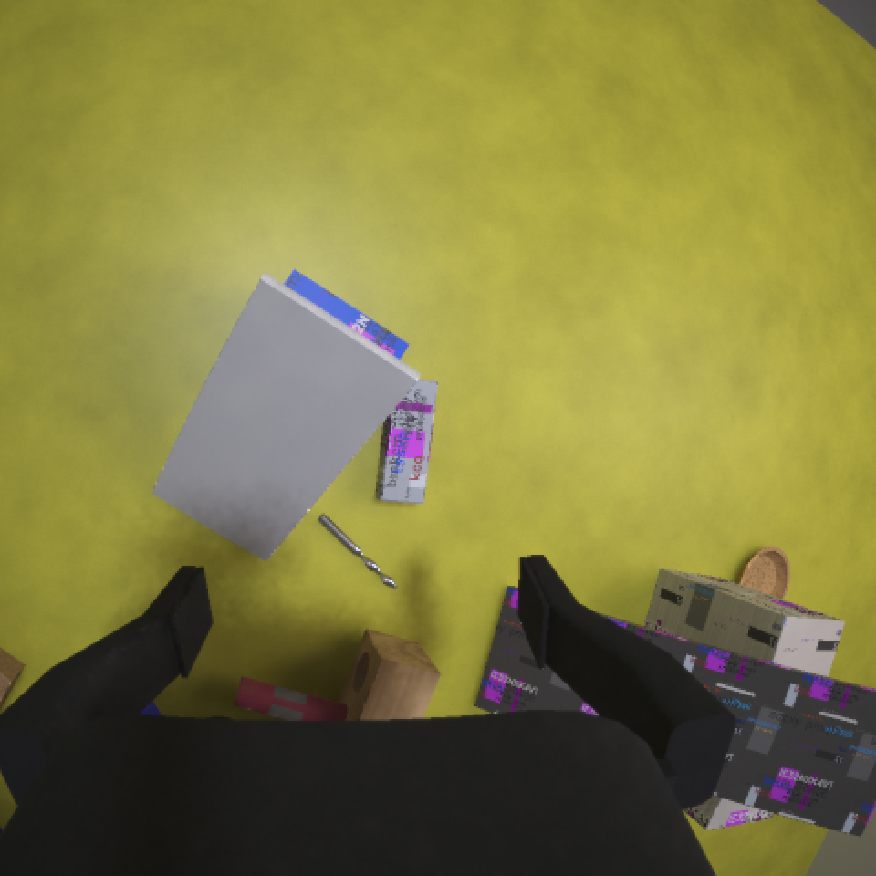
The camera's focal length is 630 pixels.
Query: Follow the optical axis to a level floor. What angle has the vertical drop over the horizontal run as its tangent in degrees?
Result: 74 deg
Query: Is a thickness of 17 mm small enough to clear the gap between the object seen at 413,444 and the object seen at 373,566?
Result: yes
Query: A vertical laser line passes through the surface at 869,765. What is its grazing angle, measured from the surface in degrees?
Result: 42 deg
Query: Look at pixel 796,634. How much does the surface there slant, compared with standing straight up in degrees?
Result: 90 deg
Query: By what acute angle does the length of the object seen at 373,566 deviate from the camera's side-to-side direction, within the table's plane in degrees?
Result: 46 deg
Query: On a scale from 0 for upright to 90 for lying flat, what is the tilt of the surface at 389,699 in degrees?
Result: 90 deg
